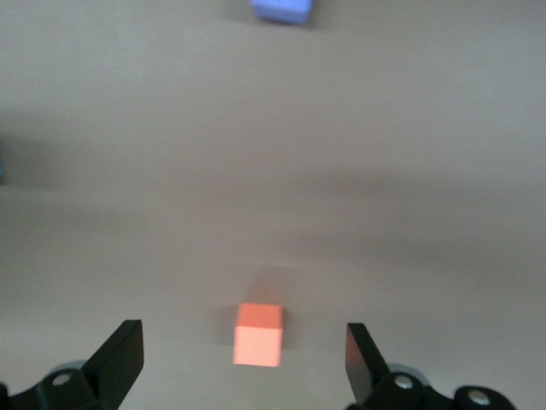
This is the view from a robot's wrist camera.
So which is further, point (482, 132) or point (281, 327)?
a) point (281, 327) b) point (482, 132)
a
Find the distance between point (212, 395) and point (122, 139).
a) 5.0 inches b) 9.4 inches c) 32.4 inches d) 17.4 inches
d
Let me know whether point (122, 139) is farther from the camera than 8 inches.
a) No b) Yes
b
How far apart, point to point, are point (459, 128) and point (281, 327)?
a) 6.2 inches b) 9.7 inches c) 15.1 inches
c
